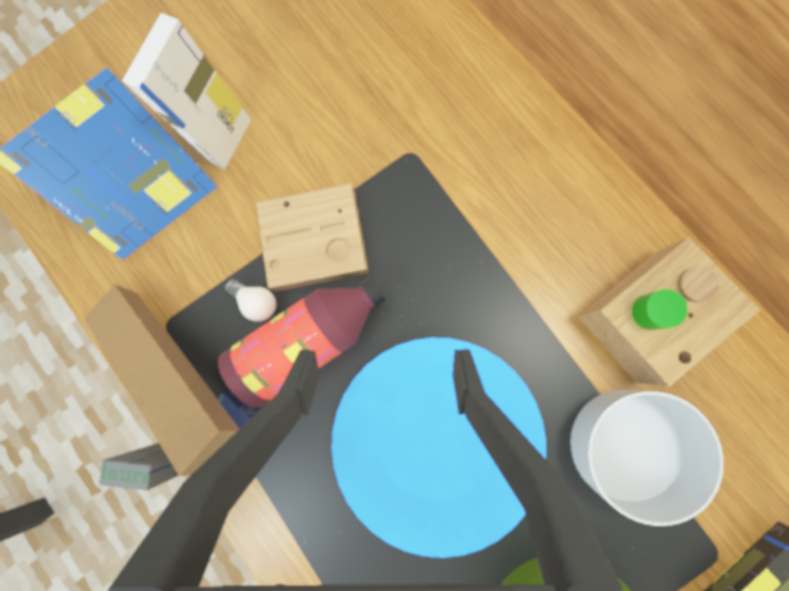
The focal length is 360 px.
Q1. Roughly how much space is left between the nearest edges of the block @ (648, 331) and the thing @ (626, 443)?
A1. 7 millimeters

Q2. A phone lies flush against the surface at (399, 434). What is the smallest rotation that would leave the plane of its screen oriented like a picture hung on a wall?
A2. 90 deg

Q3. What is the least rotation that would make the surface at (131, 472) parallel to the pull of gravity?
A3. 89 deg

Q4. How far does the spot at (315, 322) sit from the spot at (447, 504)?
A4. 241 millimeters

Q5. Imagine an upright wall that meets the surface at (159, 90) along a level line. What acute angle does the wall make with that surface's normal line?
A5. 90 deg

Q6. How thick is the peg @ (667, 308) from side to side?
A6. 36 millimeters

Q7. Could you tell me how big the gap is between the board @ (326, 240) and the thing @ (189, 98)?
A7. 74 millimeters

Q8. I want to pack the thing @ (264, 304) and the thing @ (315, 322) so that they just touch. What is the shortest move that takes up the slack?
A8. 14 millimeters

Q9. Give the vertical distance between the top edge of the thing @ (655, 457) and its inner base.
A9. 47 millimeters

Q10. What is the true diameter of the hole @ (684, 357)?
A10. 13 millimeters

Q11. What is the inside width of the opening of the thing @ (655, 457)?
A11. 119 millimeters

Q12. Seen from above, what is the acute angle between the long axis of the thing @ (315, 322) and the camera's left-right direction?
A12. 34 deg

